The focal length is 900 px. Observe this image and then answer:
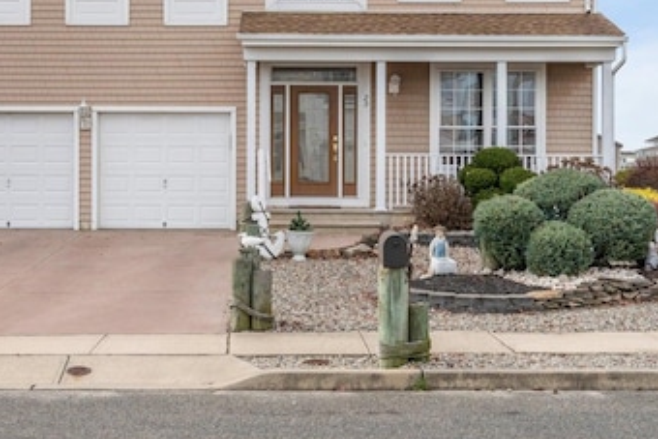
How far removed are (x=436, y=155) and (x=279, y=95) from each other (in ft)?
10.7

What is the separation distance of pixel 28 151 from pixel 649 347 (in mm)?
12785

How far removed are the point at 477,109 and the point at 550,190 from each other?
6297 mm

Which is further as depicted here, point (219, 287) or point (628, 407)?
point (219, 287)

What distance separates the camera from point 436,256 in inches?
451

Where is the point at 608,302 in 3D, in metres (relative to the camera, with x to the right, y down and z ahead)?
(3.12, 0.92, 10.38)

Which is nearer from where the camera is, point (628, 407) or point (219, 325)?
point (628, 407)

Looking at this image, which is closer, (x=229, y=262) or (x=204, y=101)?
(x=229, y=262)

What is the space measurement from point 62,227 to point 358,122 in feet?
20.2

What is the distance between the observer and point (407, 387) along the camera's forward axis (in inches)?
288

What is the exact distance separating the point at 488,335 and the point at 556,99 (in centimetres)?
1021

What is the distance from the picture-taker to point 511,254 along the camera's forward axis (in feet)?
37.4

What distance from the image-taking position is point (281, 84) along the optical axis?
689 inches

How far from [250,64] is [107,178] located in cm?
367

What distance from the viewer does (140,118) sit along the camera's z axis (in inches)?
683

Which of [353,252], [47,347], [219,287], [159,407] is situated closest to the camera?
[159,407]

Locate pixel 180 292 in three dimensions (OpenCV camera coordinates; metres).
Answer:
(-1.84, 0.91, 11.09)

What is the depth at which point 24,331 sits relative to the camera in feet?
29.4

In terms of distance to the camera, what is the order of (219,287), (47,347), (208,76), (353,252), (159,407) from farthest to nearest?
1. (208,76)
2. (353,252)
3. (219,287)
4. (47,347)
5. (159,407)

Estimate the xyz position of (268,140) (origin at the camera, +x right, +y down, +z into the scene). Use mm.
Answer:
(-1186, -1540, 17269)

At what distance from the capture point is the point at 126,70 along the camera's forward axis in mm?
17154

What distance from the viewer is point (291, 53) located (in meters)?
16.4

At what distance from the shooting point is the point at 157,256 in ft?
46.2
